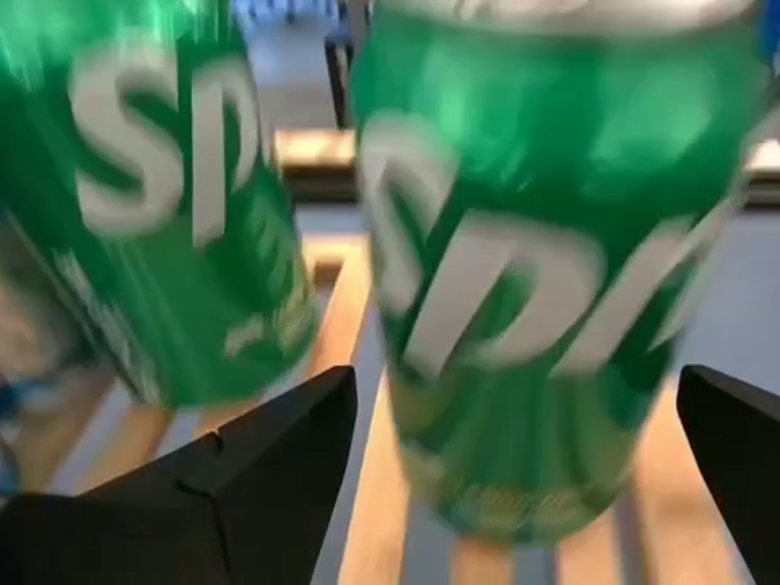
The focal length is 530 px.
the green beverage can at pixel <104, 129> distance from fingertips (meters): 0.10
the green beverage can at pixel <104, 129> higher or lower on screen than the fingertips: higher
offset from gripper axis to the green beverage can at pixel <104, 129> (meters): 0.08 to the left, then 0.05 up
